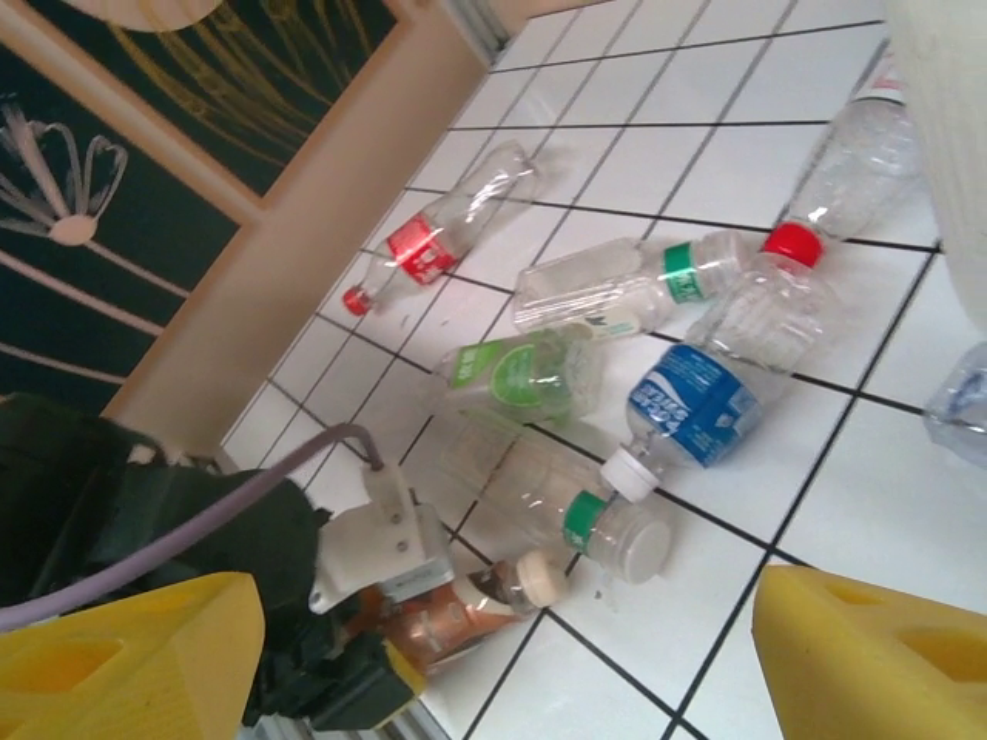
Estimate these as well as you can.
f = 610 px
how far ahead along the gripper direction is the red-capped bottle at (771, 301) For the fingertips to be even with the red-capped bottle at (771, 301), the arm must advance 28.1 centimetres.
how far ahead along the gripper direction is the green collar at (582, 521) For the fingertips to be even with the green collar at (582, 521), the arm must advance 20.2 centimetres.
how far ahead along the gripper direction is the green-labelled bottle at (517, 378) For the fingertips to be even with the green-labelled bottle at (517, 378), the arm must advance 30.7 centimetres.
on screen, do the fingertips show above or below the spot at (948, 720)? The fingertips appear above the spot at (948, 720) in the shot.
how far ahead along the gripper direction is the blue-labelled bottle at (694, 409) For the fingertips to be even with the blue-labelled bottle at (694, 409), the arm must advance 21.7 centimetres.
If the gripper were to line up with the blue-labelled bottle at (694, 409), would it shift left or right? Aligning the TCP with the blue-labelled bottle at (694, 409) requires a shift to the right.
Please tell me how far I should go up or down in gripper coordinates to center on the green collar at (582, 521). The gripper's vertical error to the green collar at (582, 521), expressed in its own frame, is 15.4 centimetres down.
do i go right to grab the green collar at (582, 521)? Yes
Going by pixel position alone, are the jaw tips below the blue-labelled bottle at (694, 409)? Yes.
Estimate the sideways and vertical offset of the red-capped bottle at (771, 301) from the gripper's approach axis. The alignment correction needed for the red-capped bottle at (771, 301) in the end effector's frame is 16.5 centimetres to the right and 5.0 centimetres down.
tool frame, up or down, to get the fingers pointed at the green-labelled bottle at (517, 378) To aim directly at the green-labelled bottle at (517, 378), the end effector must shift, in its own frame, down.
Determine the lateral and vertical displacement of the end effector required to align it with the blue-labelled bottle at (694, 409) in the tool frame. The alignment correction needed for the blue-labelled bottle at (694, 409) in the gripper frame is 10.5 centimetres to the right and 8.9 centimetres down.
